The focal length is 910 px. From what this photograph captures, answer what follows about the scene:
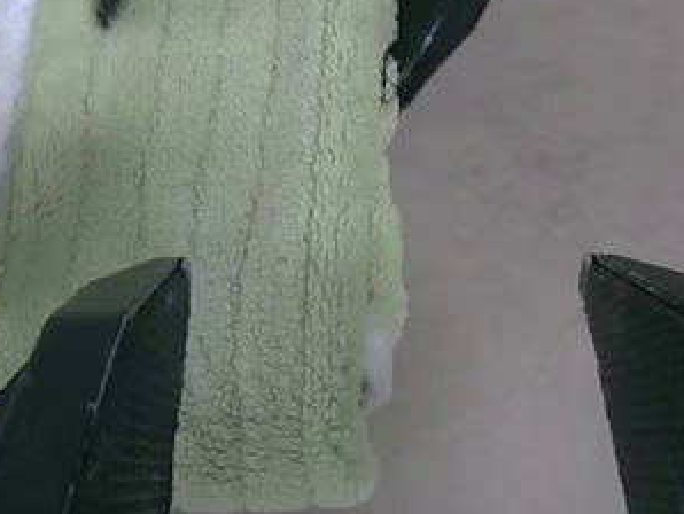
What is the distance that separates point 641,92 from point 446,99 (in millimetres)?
47

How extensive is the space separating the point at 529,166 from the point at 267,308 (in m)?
0.08

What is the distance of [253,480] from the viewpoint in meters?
0.16

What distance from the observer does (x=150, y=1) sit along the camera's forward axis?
18.6cm

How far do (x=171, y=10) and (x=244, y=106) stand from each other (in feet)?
0.10

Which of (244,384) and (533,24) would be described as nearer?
(244,384)

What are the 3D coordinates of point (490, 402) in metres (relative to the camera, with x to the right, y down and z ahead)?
(0.029, 0.029, 0.183)

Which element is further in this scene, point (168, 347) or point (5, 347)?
point (5, 347)

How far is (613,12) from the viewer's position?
0.743 feet

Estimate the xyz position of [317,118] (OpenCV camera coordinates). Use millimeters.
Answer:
(-5, -26, 169)

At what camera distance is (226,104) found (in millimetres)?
173

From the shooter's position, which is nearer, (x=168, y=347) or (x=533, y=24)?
(x=168, y=347)

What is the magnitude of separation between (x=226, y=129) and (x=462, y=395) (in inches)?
2.76

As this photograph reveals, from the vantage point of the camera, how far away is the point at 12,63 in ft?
0.59

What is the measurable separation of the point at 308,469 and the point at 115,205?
5.9cm

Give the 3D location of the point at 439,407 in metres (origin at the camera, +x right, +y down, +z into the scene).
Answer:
(0.019, 0.029, 0.181)

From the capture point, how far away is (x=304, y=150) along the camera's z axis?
6.53 inches

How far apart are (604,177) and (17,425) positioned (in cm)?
16.5

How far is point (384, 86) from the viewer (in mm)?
186

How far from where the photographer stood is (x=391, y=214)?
16.9cm

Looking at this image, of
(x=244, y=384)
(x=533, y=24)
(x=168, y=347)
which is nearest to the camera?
(x=168, y=347)

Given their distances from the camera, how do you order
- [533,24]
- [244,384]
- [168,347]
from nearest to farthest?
[168,347], [244,384], [533,24]

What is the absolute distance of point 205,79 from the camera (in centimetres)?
17.6
